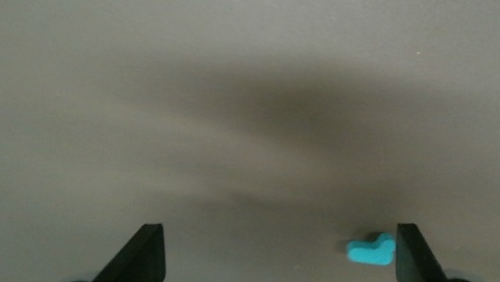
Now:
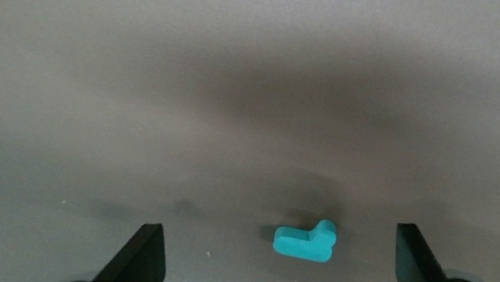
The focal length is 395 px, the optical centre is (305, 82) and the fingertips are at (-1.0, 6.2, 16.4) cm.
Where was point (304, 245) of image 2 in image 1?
[370, 253]
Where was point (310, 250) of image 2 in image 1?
[375, 257]
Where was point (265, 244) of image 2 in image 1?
[340, 255]
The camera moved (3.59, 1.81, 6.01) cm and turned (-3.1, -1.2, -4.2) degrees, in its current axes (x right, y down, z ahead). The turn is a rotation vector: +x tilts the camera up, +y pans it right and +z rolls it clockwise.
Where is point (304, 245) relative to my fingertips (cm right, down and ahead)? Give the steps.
Same point in image 1: (370, 253)
Lens distortion: small
Without the rotation = (370, 253) rotated by (3.1, 1.2, 4.2) degrees = (365, 233)
Parallax in x = 365 - 304 = 61 px
Pixels from centre = 365 - 305 = 60 px
Depth = (focal length * move right - pixels from centre * move ahead) / parallax = (395 * 3.59 - 60 * 6.01) / 61 = (1418.05 - 360.6) / 61 = 1057.45 / 61 = 17.3 cm
Right of the camera = (x - centre x) * depth / focal length = (304 - 305) * 17.3 / 395 = 0.0 cm
Down from the camera = (y - centre y) * depth / focal length = (245 - 82) * 17.3 / 395 = 7.1 cm
Offset = (right, down, depth) - fingertips = (0.0, 7.1, 17.3) - (-1.0, 6.2, 16.4) = (1.0, 0.9, 0.9) cm
Is that point where the fingertips would close? maybe
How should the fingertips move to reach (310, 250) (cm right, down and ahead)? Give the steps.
Same point in image 1: (375, 257)
Lens distortion: small
Without the rotation = (375, 257) rotated by (3.1, 1.2, 4.2) degrees = (370, 237)
Parallax in x = 370 - 310 = 60 px
Pixels from centre = 370 - 305 = 65 px
Depth = (focal length * move right - pixels from centre * move ahead) / parallax = (395 * 3.59 - 65 * 6.01) / 60 = (1418.05 - 390.65) / 60 = 1027.4 / 60 = 17.1 cm
Right of the camera = (x - centre x) * depth / focal length = (310 - 305) * 17.1 / 395 = 0.2 cm
Down from the camera = (y - centre y) * depth / focal length = (250 - 82) * 17.1 / 395 = 7.3 cm
Offset = (right, down, depth) - fingertips = (0.2, 7.3, 17.1) - (-1.0, 6.2, 16.4) = (1.2, 1.1, 0.7) cm
Is that point where the fingertips would close? maybe
